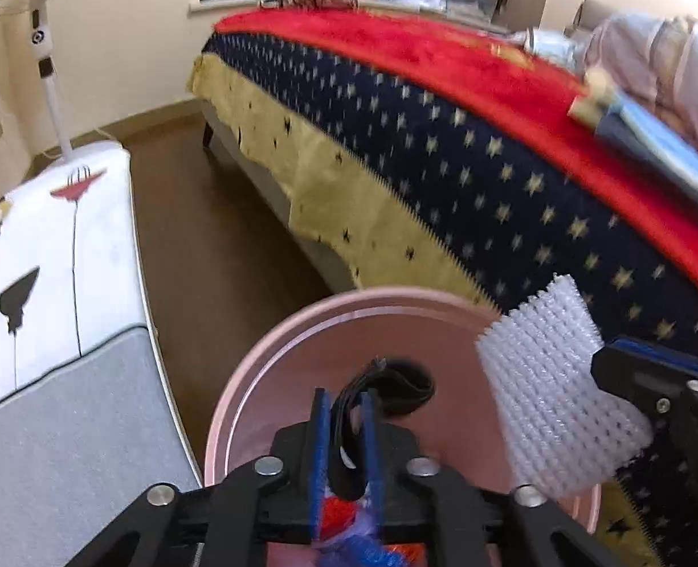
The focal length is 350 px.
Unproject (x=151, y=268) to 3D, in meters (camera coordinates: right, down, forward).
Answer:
(-0.442, -0.041, 0.699)

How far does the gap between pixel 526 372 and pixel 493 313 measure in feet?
0.378

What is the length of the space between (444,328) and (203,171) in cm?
97.5

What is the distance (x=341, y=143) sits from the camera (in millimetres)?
345

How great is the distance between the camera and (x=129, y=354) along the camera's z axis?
186 mm

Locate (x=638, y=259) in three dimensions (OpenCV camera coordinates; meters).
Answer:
(0.163, -0.018, 0.148)

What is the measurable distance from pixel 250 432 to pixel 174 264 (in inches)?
24.88

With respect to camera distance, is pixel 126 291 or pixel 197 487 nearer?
pixel 197 487

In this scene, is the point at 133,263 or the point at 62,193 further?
the point at 62,193

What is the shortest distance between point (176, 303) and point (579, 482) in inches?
27.86

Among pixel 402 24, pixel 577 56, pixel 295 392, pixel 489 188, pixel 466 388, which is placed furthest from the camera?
pixel 577 56

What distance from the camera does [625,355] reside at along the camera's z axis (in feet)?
0.319

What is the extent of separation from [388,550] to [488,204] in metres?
0.332

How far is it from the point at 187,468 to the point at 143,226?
2.682ft

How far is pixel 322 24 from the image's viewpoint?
424mm

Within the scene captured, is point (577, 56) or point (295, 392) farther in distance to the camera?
point (577, 56)

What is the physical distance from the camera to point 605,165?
0.175m

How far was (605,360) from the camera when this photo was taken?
106mm

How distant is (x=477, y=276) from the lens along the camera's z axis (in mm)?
256

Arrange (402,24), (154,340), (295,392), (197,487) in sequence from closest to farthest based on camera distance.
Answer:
(197,487), (154,340), (295,392), (402,24)

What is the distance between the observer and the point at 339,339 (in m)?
0.249

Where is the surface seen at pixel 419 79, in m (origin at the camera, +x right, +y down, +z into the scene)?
(0.059, -0.173, 0.257)

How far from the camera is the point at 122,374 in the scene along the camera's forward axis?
176 millimetres
